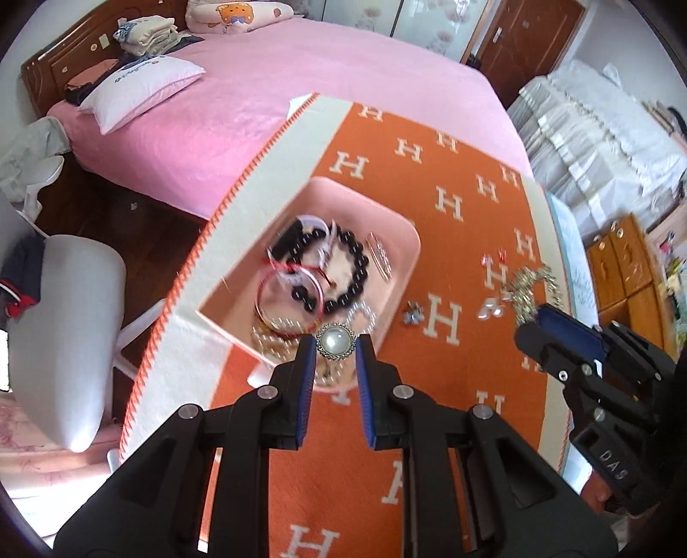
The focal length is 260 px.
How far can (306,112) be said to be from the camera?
1.280 ft

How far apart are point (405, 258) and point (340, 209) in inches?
3.35

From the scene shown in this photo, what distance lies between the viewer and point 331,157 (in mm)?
344

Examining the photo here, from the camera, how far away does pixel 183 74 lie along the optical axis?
557 millimetres

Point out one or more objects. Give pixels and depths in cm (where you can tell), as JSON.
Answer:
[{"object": "red bangle", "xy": [290, 296]}, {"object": "orange H-patterned cloth", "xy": [455, 180], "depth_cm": 37.2}, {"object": "round pearl brooch", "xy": [335, 339], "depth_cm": 12.4}, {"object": "black bead bracelet", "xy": [344, 275]}, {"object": "pink tray", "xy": [404, 241], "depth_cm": 26.3}]

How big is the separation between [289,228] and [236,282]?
0.235 ft

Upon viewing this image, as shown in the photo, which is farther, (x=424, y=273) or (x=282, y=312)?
(x=424, y=273)

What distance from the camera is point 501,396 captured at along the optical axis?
231mm

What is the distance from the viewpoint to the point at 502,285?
298 mm

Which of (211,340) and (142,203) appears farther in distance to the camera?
(142,203)

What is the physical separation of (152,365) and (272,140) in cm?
32.2

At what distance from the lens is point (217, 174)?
0.544 metres

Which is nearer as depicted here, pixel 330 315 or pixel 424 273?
pixel 330 315

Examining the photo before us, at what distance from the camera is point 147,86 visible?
484 millimetres

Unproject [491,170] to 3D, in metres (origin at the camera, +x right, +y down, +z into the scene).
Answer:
(0.294, -0.192, 0.416)

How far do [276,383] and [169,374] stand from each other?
172 mm

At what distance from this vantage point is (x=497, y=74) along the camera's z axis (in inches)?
80.46

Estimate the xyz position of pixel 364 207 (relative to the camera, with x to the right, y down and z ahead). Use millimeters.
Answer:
(28, -65, 264)
